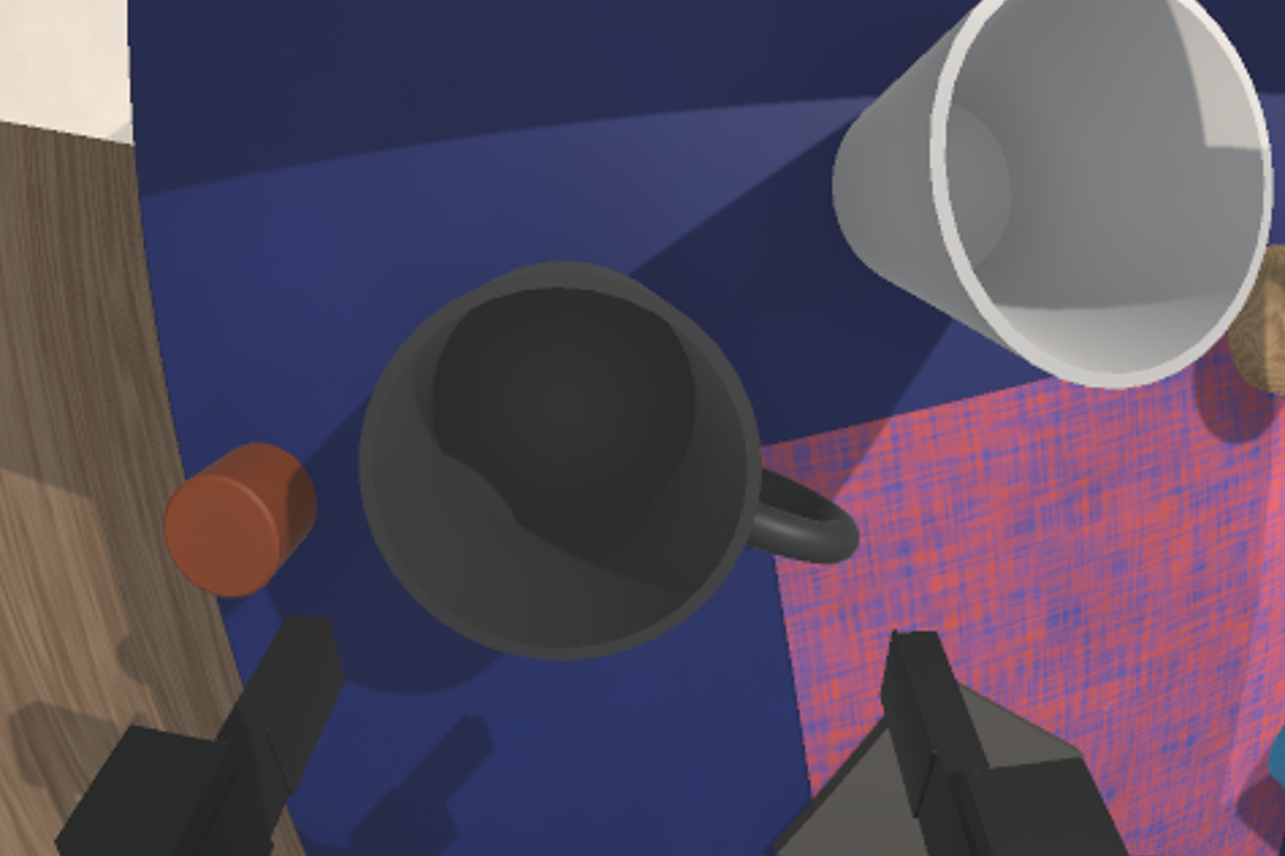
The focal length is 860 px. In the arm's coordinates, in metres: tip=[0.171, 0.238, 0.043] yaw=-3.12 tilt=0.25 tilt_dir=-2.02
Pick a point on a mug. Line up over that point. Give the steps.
Mug: at (573, 467)
Spot straight below the gripper: (589, 470)
Offset right in the image ~ -0.004 m
Offset up in the image ~ 0.001 m
Image right, in the arm's axes = (cos(yaw), sin(yaw)) = (cos(-3.12), sin(-3.12)) = (-1.000, -0.022)
Image up, in the arm's axes = (-sin(yaw), cos(yaw)) = (0.022, -1.000)
Move = offset right * image right + offset up * image up = -0.004 * (-1.000, -0.022) + 0.001 * (0.022, -1.000) = (0.004, -0.001) m
Target = tip + move = (0.171, 0.238) + (0.004, -0.001) = (0.175, 0.237) m
Length of the move = sqrt(0.004**2 + (-0.001)**2) = 0.004 m
Already lined up (within 0.02 m)? 0.004 < 0.02, so yes
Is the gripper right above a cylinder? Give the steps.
Cylinder: at (239, 518)
Spot straight below the gripper: (589, 470)
Offset right in the image ~ -0.091 m
Offset up in the image ~ -0.005 m
Image right, in the arm's axes = (cos(yaw), sin(yaw)) = (cos(-3.12), sin(-3.12)) = (-1.000, -0.022)
Image up, in the arm's axes = (-sin(yaw), cos(yaw)) = (0.022, -1.000)
Move = offset right * image right + offset up * image up = -0.091 * (-1.000, -0.022) + (-0.005) * (0.022, -1.000) = (0.091, 0.007) m
Target = tip + move = (0.171, 0.238) + (0.091, 0.007) = (0.262, 0.245) m
Length of the move = sqrt(0.091**2 + 0.007**2) = 0.091 m
Lined up (within 0.02 m)? 0.091 >= 0.02, so no
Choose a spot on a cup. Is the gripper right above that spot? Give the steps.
Cup: at (1069, 174)
Spot straight below the gripper: (589, 470)
Offset right in the image ~ 0.131 m
Offset up in the image ~ 0.086 m
Image right, in the arm's axes = (cos(yaw), sin(yaw)) = (cos(-3.12), sin(-3.12)) = (-1.000, -0.022)
Image up, in the arm's axes = (-sin(yaw), cos(yaw)) = (0.022, -1.000)
Move = offset right * image right + offset up * image up = 0.131 * (-1.000, -0.022) + 0.086 * (0.022, -1.000) = (-0.129, -0.089) m
Target = tip + move = (0.171, 0.238) + (-0.129, -0.089) = (0.042, 0.149) m
Length of the move = sqrt((-0.129)**2 + (-0.089)**2) = 0.157 m
Lined up (within 0.02 m)? 0.157 >= 0.02, so no
